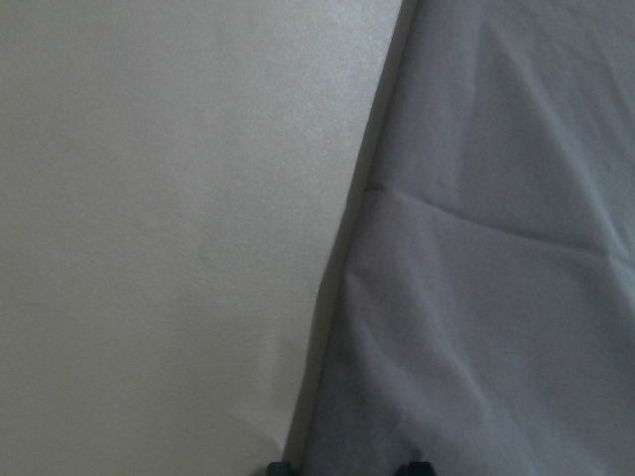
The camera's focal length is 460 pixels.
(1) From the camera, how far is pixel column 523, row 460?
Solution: It's roughly 19.7 cm from the lens.
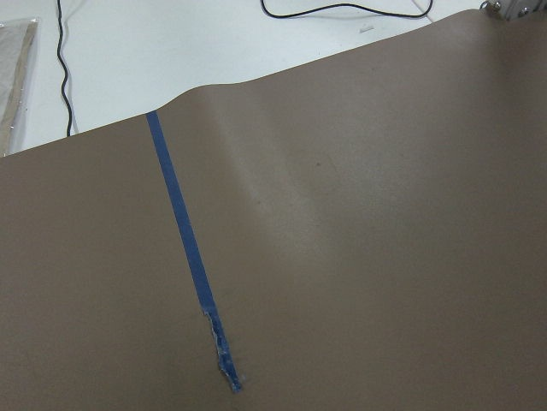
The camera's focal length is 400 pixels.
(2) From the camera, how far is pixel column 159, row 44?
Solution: It's roughly 58.0 cm from the lens.
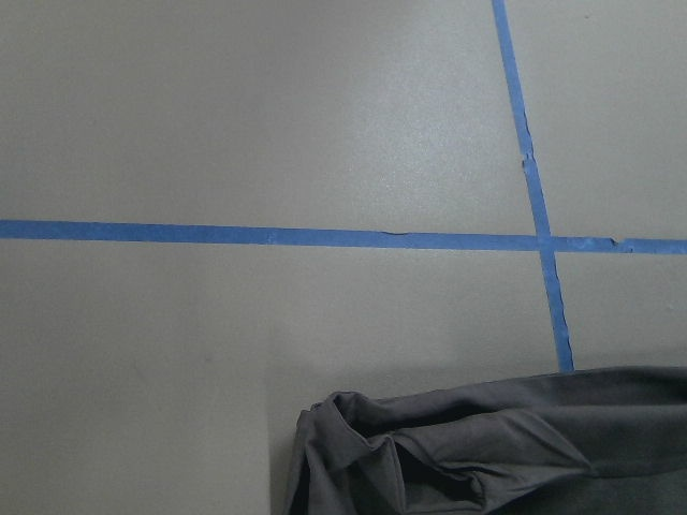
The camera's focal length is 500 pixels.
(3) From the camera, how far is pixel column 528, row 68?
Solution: It's roughly 35.1 cm from the lens.
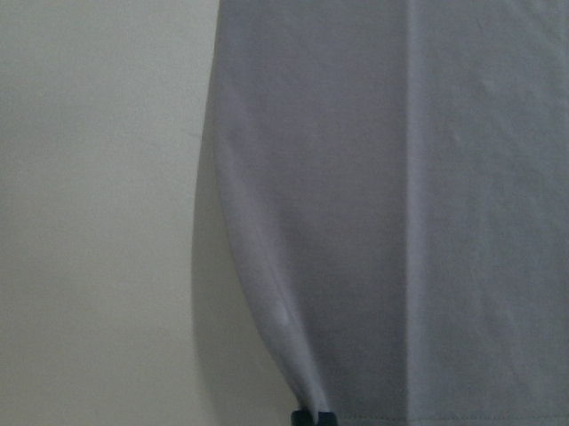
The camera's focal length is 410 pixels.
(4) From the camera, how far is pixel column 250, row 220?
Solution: It's roughly 19.3 cm from the lens.
